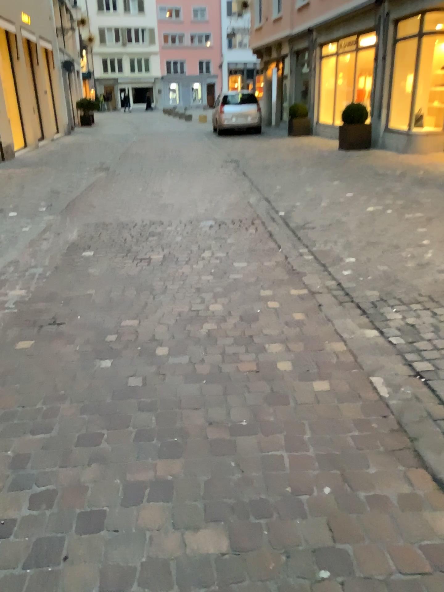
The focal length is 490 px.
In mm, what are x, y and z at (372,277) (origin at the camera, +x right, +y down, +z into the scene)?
(1168, -93, 3762)

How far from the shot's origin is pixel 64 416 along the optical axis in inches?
85.1

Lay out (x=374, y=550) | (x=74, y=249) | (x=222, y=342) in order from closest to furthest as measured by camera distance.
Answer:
(x=374, y=550) < (x=222, y=342) < (x=74, y=249)

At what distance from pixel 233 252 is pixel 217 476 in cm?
294

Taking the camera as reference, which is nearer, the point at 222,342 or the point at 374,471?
the point at 374,471

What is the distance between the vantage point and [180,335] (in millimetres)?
2887

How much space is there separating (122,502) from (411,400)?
134cm

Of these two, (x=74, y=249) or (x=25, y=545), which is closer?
(x=25, y=545)

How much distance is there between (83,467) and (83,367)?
0.80 metres

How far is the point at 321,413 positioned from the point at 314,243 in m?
2.85

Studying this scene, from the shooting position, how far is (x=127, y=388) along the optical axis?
2357 millimetres

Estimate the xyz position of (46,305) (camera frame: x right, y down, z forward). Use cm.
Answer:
(-124, 11, 345)

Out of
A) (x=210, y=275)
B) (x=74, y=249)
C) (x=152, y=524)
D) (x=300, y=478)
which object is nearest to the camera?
(x=152, y=524)

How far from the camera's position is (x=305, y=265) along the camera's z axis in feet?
13.4

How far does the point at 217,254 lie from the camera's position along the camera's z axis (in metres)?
4.46

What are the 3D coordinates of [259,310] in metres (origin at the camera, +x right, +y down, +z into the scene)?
(0.25, 0.14, 3.24)

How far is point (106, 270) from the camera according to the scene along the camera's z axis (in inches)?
162

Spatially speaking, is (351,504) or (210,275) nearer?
(351,504)

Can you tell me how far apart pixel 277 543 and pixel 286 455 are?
1.34ft

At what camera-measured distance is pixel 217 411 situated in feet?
7.09

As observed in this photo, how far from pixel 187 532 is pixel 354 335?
1.68 m

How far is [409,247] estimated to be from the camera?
14.5 ft

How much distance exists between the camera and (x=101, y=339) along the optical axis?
2.86 m
